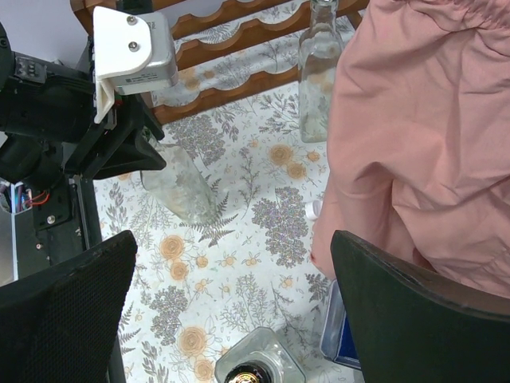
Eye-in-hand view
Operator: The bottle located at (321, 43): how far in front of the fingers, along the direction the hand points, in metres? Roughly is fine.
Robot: 0.32 m forward.
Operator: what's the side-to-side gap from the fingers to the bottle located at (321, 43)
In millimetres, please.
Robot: 101 mm right, roughly.
